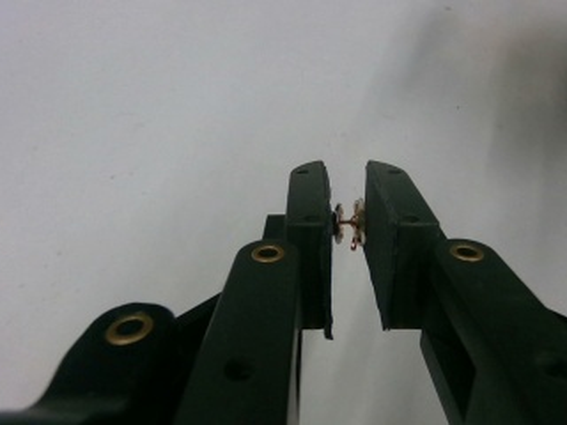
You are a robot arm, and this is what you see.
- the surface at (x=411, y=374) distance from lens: 13.0 centimeters
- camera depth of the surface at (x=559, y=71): 19.6 centimeters
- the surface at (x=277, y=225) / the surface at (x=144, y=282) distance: 7.9 centimeters
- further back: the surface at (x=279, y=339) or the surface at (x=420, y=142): the surface at (x=420, y=142)
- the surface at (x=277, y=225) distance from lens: 9.9 centimeters
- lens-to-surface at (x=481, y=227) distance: 15.5 centimeters
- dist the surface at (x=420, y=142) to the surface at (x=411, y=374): 10.5 centimeters
